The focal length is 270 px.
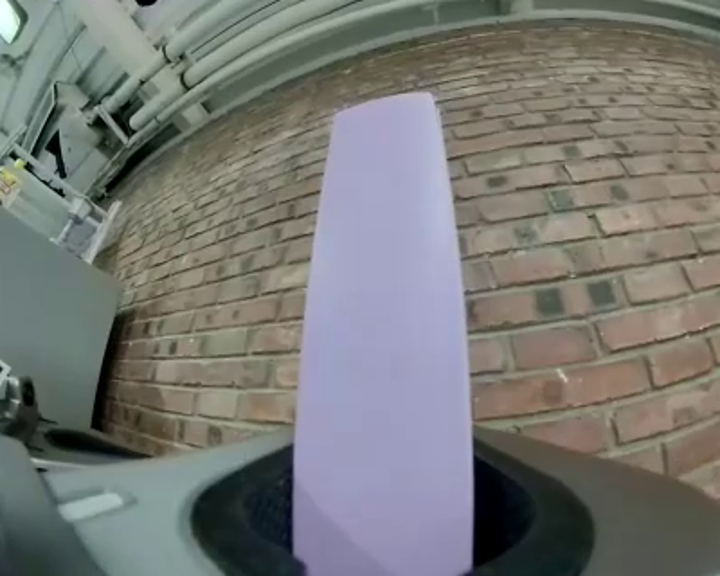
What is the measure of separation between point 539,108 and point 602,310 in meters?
0.495

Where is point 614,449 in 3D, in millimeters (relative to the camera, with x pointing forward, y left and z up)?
(216, -301, -198)

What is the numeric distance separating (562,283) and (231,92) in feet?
6.161

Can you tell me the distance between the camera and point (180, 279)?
0.674 metres

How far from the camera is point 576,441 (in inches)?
9.48

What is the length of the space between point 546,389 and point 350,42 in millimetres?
1487

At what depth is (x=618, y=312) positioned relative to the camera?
27.6 centimetres

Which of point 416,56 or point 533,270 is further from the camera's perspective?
point 416,56

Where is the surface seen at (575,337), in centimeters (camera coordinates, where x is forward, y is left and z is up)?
(29.1, -28.1, -6.6)

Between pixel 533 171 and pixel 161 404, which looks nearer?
pixel 533 171

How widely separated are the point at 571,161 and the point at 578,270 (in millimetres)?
245

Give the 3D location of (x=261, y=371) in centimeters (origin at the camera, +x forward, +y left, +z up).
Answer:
(45.3, 17.1, -14.4)

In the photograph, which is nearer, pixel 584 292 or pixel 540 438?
pixel 540 438

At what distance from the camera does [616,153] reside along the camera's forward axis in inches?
14.30

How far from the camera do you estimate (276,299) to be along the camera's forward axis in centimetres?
50.8

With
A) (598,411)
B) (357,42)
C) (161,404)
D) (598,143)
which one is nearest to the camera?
(598,411)

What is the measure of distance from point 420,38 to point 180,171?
1.178 metres

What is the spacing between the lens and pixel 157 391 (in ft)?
1.775

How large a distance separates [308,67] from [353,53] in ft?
0.742

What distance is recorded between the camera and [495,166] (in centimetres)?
45.2

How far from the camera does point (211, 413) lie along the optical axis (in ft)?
1.502

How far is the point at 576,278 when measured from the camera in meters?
0.319

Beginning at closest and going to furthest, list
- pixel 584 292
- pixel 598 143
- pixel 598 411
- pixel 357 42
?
pixel 598 411 → pixel 584 292 → pixel 598 143 → pixel 357 42
